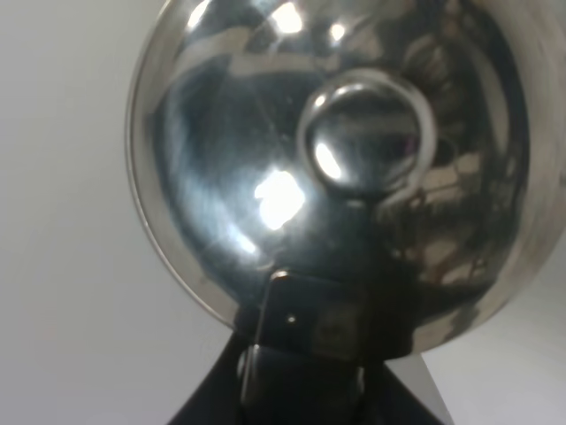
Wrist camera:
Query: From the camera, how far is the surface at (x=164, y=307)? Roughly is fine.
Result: 26 cm
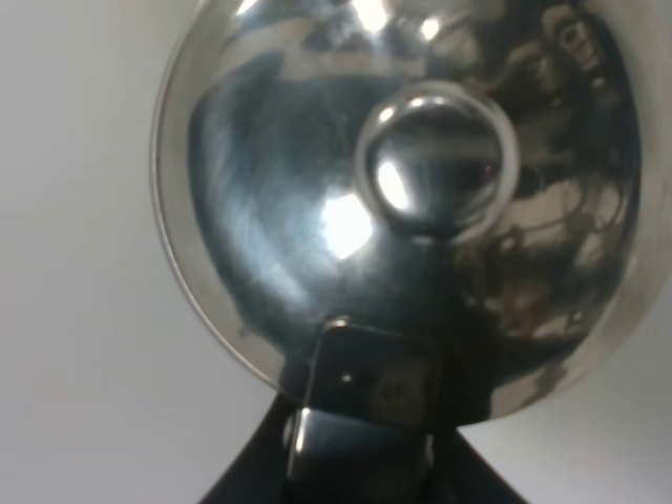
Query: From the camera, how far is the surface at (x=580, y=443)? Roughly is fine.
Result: 21 cm
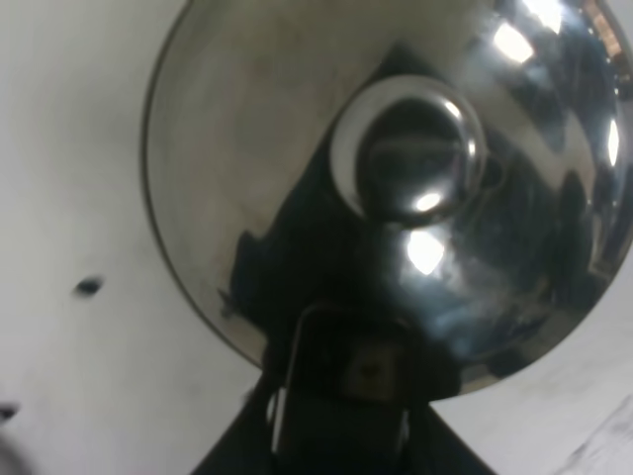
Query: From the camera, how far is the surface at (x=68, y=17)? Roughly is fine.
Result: 22 cm
